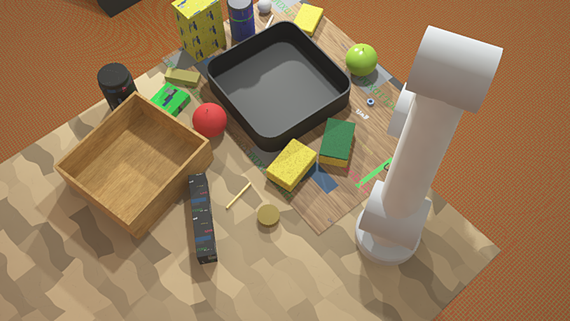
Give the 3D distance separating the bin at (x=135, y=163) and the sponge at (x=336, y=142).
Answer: It's about 0.47 metres.
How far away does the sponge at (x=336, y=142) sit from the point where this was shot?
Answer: The sponge at (x=336, y=142) sits about 1.24 metres away.
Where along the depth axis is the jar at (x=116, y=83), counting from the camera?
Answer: Somewhere near 1.22 metres.
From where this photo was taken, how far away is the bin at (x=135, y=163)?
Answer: Roughly 1.26 metres from the viewpoint.
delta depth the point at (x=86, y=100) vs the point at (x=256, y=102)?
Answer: Around 1.11 metres, I think.
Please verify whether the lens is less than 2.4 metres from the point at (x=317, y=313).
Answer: yes
